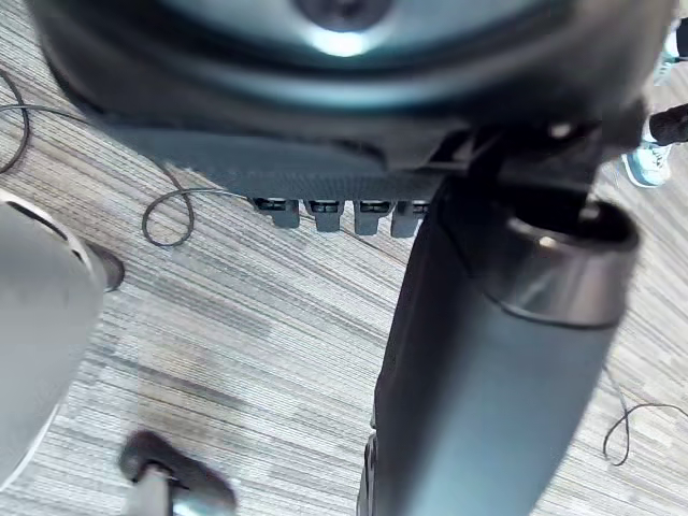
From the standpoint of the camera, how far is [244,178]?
7.0cm

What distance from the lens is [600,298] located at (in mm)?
42

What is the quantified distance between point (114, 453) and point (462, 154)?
27.12 inches

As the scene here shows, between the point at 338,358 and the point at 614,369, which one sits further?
the point at 614,369

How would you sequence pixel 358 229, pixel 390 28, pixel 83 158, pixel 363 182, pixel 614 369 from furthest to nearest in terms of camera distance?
pixel 614 369, pixel 83 158, pixel 358 229, pixel 363 182, pixel 390 28

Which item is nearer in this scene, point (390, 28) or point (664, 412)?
point (390, 28)

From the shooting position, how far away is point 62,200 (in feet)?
1.569

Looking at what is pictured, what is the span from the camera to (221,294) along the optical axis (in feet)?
1.841

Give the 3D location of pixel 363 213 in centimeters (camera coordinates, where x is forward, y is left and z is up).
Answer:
(12.3, -0.2, 2.4)

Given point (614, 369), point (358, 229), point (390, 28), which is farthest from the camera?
point (614, 369)

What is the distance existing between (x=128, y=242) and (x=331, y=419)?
48.2 cm

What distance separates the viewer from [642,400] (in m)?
0.958

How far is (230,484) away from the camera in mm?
577

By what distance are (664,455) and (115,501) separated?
1.479m

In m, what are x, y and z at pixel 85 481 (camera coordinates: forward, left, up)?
(0.498, 0.433, -0.328)

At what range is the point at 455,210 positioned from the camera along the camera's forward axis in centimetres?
5.4

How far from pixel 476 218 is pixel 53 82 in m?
0.699

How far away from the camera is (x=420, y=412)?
2.15 inches

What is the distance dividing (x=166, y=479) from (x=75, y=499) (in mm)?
173

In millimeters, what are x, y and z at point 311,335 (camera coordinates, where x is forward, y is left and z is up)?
(619, 91, -119)

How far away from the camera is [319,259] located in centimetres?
62.0

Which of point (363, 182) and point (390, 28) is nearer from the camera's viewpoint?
point (390, 28)

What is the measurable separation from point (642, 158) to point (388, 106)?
122.4 cm
